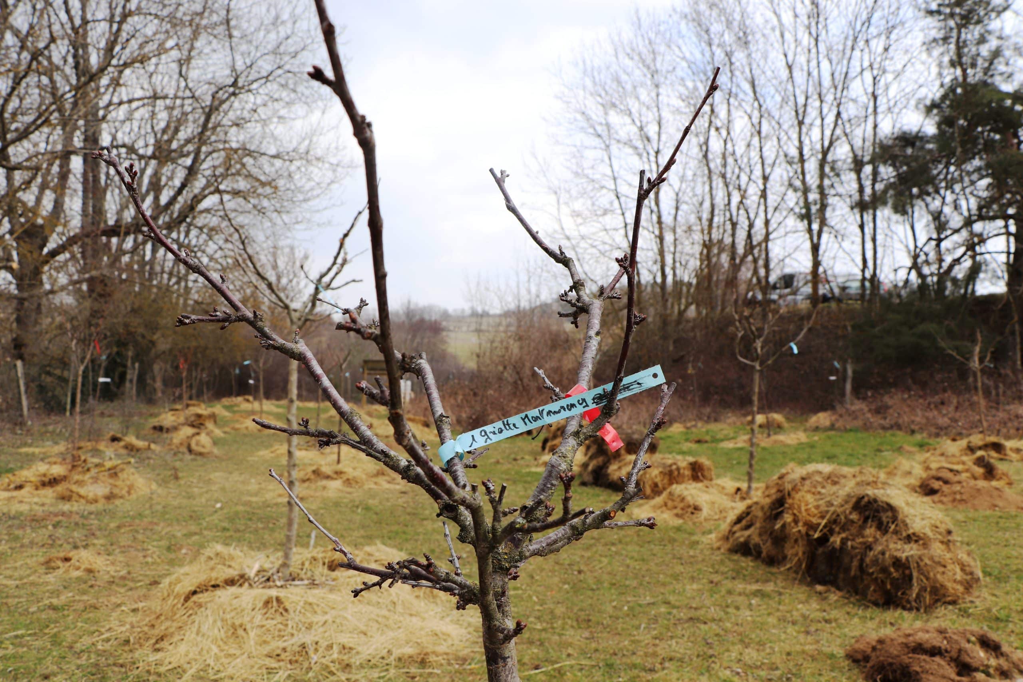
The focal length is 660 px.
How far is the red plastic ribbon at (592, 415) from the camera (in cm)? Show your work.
Edges: (571, 388), (622, 447)
Real size ≈ 14.0 cm
Size in pixels = √((622 - 571)² + (447 - 388)²) = 78 px
Depth = focal length × real size / size in pixels = 660 × 14.0 / 78 = 118.5 cm
